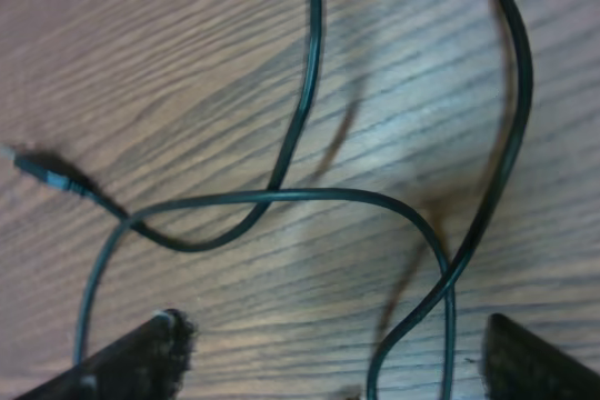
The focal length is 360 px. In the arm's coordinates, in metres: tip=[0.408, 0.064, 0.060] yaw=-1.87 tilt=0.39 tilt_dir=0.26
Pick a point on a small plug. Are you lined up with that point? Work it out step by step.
Small plug: at (40, 162)
Spot straight below the gripper: (375, 261)
Error right in the image: about -0.192 m
Error up in the image: about 0.043 m
Image right, in the arm's axes = (cos(yaw), sin(yaw)) = (cos(-1.87), sin(-1.87)) = (-0.295, -0.956)
Image up, in the arm's axes = (-sin(yaw), cos(yaw)) = (0.956, -0.295)
Move = error right * image right + error up * image up = -0.192 * (-0.295, -0.956) + 0.043 * (0.956, -0.295) = (0.098, 0.171) m
New position = tip + move = (0.408, 0.064) + (0.098, 0.171) = (0.506, 0.235) m
Length of the move = sqrt(0.098^2 + 0.171^2) = 0.197 m
Lined up (within 0.02 m)? 0.197 >= 0.02, so no
